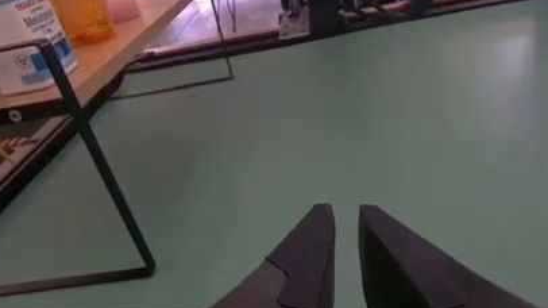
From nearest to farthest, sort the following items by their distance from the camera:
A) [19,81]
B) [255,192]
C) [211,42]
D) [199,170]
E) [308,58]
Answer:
1. [19,81]
2. [255,192]
3. [199,170]
4. [308,58]
5. [211,42]

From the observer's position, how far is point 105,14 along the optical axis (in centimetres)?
38.4

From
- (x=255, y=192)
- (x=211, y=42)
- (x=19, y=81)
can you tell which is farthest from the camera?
(x=211, y=42)

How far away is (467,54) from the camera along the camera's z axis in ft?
1.817

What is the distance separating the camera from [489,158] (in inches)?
14.23

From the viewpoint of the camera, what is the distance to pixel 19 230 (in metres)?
0.437

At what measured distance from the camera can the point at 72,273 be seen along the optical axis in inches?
14.31

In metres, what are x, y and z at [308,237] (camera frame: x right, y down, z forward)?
(0.007, 0.016, 0.085)

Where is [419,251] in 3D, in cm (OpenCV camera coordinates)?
(2.6, 1.7, 7.7)

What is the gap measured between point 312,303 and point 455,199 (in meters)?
0.301

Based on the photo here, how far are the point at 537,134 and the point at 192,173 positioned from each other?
33.2 cm

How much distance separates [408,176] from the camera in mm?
368

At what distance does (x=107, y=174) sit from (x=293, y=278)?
25.2 cm

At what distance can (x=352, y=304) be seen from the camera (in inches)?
10.74

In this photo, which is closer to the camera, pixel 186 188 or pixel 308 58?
pixel 186 188

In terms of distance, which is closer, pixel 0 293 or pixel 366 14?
pixel 0 293

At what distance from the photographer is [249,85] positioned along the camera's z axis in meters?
0.623

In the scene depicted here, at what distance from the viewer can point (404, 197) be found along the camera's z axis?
1.136 ft

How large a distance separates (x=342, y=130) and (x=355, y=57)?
0.698ft

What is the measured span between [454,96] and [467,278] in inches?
17.44

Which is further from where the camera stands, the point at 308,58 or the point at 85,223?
the point at 308,58

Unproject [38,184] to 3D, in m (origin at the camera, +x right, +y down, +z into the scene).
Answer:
(-0.265, 0.034, 0.511)

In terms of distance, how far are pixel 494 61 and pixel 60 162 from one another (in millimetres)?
543
